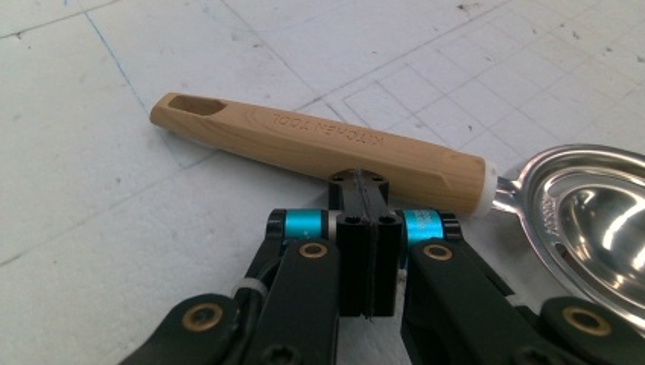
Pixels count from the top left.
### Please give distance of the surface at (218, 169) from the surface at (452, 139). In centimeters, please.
about 9.2 cm

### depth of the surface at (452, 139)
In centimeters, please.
about 13.2 cm

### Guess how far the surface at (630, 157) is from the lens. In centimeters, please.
about 11.4 cm

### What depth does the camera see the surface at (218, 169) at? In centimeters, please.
about 12.3 cm

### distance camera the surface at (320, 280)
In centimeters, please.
about 6.1 cm

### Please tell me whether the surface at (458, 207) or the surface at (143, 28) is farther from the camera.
the surface at (143, 28)

